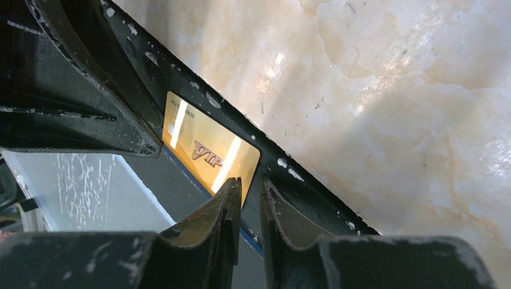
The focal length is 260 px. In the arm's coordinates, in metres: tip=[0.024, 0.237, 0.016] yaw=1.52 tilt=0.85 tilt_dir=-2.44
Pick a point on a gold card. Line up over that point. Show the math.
Gold card: pixel (217, 156)
Going straight down, the gripper lands at: (256, 178)
Offset right in the picture ≈ -0.031 m
Offset up in the picture ≈ 0.007 m
Picture right, in the arm's axes = (cos(yaw), sin(yaw)) = (cos(1.52), sin(1.52)) = (0.051, 0.999)
Picture up, in the arm's axes = (-sin(yaw), cos(yaw)) = (-0.999, 0.051)
Move = offset right × picture right + offset up × picture up = -0.031 × (0.051, 0.999) + 0.007 × (-0.999, 0.051) = (-0.009, -0.031) m
New position = tip + move = (0.024, 0.237) + (-0.009, -0.031) = (0.015, 0.206) m
Length of the move = √((-0.009)² + (-0.031)²) = 0.032 m
Lined up already (within 0.02 m)? 0.032 ≥ 0.02, so no
